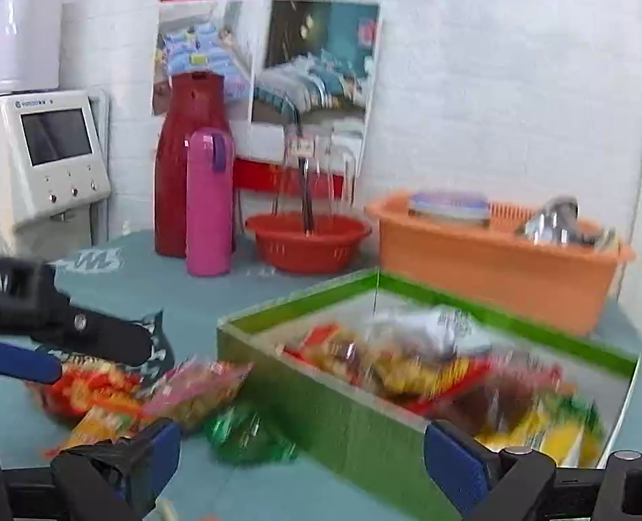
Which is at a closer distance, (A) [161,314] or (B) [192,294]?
(A) [161,314]

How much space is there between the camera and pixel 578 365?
0.371 meters

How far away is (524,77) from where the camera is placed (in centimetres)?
66.7

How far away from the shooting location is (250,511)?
26.4cm

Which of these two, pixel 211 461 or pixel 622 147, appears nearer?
pixel 211 461

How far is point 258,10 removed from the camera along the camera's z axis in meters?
0.732

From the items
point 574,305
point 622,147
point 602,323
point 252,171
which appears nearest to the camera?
point 574,305

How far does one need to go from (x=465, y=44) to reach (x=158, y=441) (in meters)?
0.729

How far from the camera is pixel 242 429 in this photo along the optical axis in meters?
0.299

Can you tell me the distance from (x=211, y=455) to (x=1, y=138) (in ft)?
2.180

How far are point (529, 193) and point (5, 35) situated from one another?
35.33 inches

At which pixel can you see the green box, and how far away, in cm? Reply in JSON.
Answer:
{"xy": [355, 423], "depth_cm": 27.7}

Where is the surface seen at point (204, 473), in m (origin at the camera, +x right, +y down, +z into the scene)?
(-0.075, 0.136, 0.294)

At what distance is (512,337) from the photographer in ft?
1.356

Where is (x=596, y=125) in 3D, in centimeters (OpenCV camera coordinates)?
(41.5, -21.1, 65.2)

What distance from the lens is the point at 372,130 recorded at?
75.4cm

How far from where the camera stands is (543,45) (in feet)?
2.115

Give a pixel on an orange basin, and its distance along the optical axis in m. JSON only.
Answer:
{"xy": [495, 263], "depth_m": 0.499}

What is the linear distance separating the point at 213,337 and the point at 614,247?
0.448m
